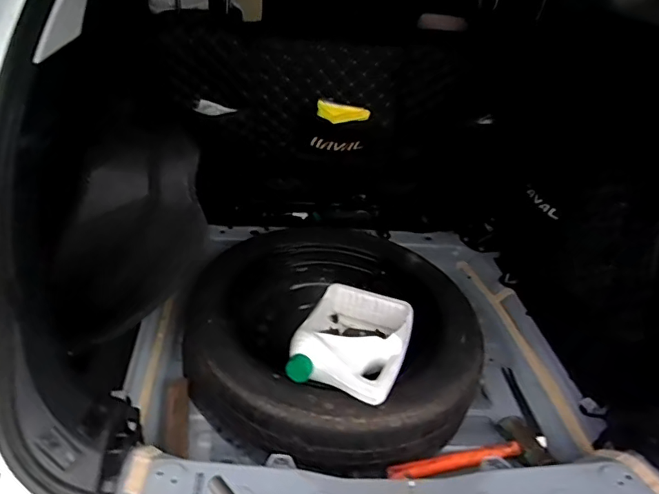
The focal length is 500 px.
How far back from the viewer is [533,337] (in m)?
1.339

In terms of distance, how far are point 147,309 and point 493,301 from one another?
99.4 centimetres

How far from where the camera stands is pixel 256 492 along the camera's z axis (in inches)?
29.18

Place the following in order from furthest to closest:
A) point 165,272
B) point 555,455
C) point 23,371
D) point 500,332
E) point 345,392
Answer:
point 500,332
point 555,455
point 345,392
point 165,272
point 23,371

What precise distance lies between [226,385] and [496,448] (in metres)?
0.551

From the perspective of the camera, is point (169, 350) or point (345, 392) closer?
point (345, 392)

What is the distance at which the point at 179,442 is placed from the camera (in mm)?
966

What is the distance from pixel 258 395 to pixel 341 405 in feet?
0.499

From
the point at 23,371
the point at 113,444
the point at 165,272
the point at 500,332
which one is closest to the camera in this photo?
the point at 23,371

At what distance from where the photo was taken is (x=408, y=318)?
1.135m

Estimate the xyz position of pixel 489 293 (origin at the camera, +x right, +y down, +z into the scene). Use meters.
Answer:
(0.450, 0.127, 1.508)

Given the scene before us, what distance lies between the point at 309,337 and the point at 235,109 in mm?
582

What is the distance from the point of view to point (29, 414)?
0.668 m

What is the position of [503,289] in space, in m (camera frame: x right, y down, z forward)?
(0.482, 0.113, 1.484)

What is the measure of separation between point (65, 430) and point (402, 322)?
70.1 cm

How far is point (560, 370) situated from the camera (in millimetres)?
1238

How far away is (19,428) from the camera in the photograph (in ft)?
2.164

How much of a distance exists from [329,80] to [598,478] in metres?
0.909

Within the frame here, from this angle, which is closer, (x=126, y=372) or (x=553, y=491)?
(x=553, y=491)

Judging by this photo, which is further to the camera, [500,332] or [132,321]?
[500,332]

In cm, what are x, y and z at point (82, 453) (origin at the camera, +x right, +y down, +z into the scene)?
(-34.6, 28.8, 69.8)

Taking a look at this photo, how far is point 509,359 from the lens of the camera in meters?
1.286

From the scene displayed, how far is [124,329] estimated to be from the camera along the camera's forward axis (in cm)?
79.8
